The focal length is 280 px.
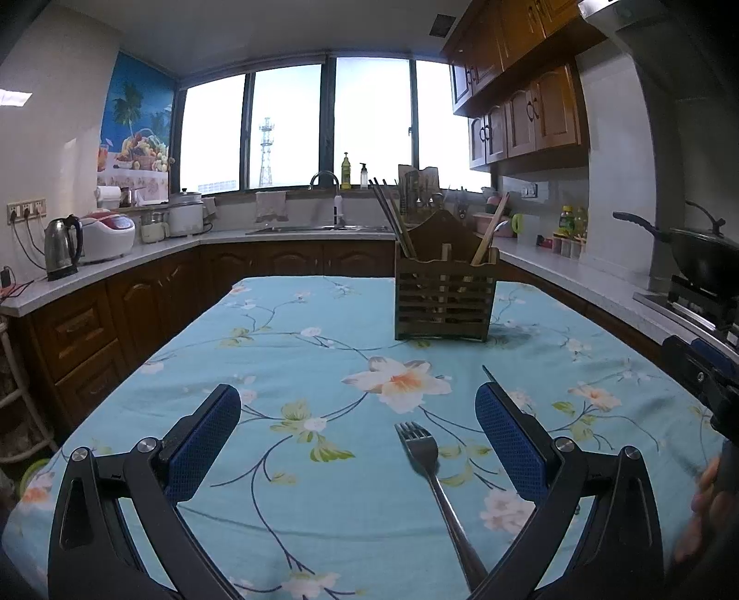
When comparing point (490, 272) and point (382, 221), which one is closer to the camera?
point (490, 272)

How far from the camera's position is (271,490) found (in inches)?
6.38

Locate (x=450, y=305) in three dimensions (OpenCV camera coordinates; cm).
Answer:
(13.0, 0.3, 38.0)

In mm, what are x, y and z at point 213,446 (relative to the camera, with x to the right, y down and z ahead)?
(-48, 48, 78)

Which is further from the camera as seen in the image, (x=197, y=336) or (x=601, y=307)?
(x=601, y=307)

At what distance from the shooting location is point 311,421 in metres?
0.238

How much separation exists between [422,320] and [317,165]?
1.893 meters

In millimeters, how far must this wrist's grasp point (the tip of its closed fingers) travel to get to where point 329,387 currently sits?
170

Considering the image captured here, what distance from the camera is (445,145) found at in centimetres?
185.5

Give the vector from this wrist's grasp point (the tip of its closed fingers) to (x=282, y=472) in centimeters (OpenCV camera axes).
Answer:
(-5.4, 9.1, 4.9)

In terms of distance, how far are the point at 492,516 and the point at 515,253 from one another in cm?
99.2

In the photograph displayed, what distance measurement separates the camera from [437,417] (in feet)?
0.796

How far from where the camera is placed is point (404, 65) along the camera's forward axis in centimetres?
165.6

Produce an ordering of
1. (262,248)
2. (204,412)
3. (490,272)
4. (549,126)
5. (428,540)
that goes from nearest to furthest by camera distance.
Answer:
1. (204,412)
2. (428,540)
3. (490,272)
4. (549,126)
5. (262,248)

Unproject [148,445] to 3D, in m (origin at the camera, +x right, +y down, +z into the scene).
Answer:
(-0.060, 0.041, 0.058)

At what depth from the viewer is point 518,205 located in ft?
5.355

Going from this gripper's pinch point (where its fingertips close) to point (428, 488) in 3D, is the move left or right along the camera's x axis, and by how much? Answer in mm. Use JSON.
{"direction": "right", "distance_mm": 52}

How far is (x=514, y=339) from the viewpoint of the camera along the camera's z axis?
1.275 feet

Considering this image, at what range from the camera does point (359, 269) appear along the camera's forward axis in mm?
1428

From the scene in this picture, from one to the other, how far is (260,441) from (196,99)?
2.700 m

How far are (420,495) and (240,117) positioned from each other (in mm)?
2468

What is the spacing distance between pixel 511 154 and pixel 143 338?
1.959 m

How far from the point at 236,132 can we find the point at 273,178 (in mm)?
533

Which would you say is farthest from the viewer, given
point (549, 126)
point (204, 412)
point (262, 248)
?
point (262, 248)

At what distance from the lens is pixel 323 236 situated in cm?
136.3

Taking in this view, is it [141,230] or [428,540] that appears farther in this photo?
[141,230]

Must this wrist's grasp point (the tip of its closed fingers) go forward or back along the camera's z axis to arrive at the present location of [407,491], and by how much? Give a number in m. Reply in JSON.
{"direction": "forward", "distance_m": 0.035}
